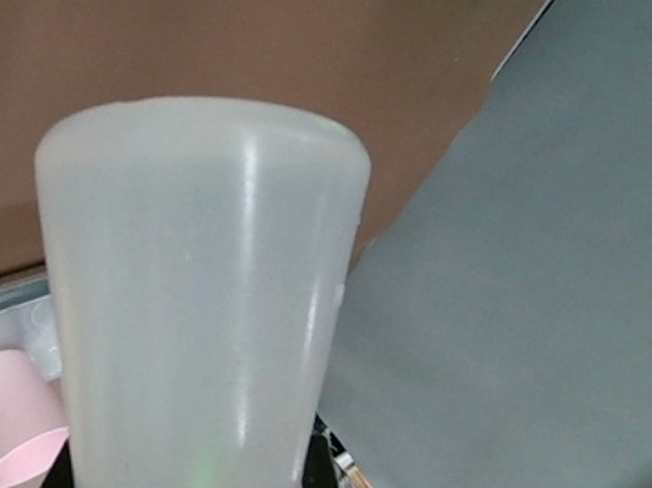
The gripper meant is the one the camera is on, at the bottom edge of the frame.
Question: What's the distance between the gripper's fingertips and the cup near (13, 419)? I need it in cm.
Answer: I estimate 37.9 centimetres.

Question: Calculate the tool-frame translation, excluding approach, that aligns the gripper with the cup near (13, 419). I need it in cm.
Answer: Go 14.9 centimetres to the left and 12.7 centimetres down.

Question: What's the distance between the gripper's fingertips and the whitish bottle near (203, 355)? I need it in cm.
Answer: I estimate 5.0 centimetres.

